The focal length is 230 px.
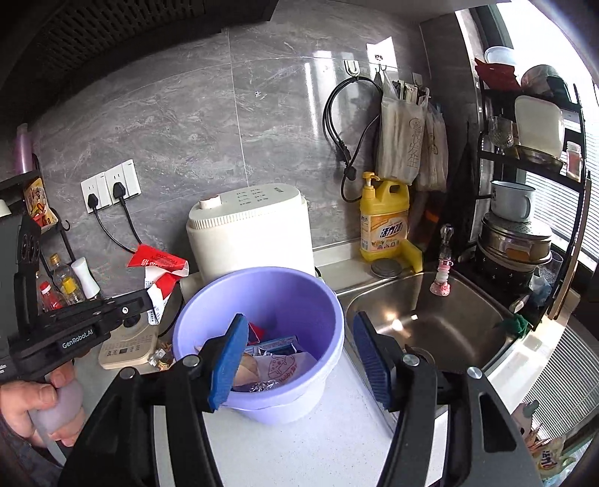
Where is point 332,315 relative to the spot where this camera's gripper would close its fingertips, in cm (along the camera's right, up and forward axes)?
(3.7, -3.4, 13.4)

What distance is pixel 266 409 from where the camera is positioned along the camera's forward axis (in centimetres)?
22.1

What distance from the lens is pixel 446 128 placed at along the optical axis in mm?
524

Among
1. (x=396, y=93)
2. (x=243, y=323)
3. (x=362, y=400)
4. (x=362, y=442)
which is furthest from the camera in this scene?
(x=396, y=93)

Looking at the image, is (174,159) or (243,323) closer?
(243,323)

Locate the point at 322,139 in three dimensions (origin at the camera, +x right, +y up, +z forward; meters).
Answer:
(0.059, 0.304, 0.550)

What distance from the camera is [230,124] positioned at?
1.548 ft

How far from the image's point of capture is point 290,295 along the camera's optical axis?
351mm

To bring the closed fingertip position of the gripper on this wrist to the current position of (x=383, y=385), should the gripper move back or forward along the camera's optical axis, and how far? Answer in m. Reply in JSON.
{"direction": "back", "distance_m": 0.057}

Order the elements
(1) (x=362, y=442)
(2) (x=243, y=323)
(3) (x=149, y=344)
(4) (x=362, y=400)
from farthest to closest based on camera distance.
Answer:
(3) (x=149, y=344)
(4) (x=362, y=400)
(1) (x=362, y=442)
(2) (x=243, y=323)

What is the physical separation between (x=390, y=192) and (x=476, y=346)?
0.502m

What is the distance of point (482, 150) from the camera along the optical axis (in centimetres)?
42.5

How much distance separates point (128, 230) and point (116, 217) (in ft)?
0.172

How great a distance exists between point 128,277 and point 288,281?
0.528 metres

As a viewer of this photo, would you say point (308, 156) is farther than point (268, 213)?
Yes

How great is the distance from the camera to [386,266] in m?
0.624

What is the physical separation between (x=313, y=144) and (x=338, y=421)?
605 millimetres

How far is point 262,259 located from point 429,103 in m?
0.645

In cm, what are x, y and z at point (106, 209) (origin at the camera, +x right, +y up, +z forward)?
(-51.8, 12.2, 44.5)

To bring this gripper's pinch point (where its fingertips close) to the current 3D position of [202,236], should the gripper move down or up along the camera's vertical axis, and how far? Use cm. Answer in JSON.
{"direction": "up", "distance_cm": 6.6}

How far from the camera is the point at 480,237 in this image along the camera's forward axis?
0.500 m

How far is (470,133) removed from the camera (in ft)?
1.530

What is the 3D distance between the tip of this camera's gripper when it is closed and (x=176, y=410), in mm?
87

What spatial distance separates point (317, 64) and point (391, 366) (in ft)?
2.165

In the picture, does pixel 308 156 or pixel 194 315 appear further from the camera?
pixel 308 156

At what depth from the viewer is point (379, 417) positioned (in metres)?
0.277

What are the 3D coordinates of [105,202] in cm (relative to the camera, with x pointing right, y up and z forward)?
(-50.6, 13.8, 42.9)
